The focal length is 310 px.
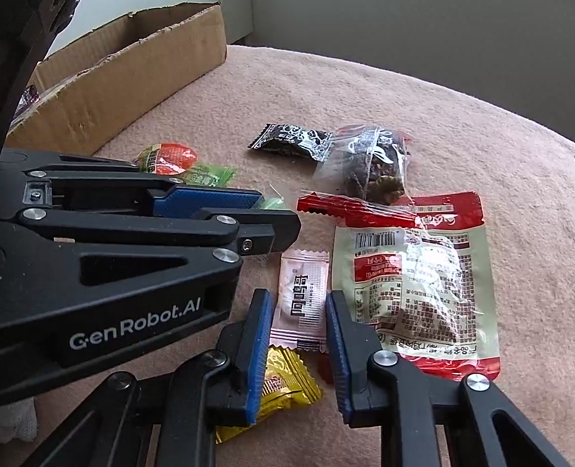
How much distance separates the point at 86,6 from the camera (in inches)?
11.28

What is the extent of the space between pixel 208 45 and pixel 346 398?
0.940 feet

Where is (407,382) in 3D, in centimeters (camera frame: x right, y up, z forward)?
(3.0, -3.8, 6.7)

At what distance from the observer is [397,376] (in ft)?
0.23

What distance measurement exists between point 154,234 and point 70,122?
159 millimetres

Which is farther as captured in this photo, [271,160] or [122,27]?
[122,27]

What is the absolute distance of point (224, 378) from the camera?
0.07 metres

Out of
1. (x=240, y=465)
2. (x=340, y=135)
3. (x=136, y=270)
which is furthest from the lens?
(x=340, y=135)

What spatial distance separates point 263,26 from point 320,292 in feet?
2.54

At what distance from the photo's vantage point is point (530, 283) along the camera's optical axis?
0.412 ft

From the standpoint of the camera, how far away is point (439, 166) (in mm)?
176

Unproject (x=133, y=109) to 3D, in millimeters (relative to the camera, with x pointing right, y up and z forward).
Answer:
(-123, 96, 208)

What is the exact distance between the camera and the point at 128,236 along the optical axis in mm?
73

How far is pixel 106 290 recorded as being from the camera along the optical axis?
5.3 cm

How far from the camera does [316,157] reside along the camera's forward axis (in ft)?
0.57

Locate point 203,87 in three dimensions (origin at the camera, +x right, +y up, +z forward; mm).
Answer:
(-74, 127, 243)

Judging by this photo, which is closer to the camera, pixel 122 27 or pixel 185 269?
pixel 185 269

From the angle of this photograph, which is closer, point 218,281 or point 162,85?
point 218,281

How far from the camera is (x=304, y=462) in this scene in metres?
0.09

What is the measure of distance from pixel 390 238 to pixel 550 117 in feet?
2.35

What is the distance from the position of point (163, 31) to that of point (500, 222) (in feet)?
0.88

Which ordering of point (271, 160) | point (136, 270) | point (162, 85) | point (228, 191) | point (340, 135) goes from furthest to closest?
point (162, 85)
point (271, 160)
point (340, 135)
point (228, 191)
point (136, 270)

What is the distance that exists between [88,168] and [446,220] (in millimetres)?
167
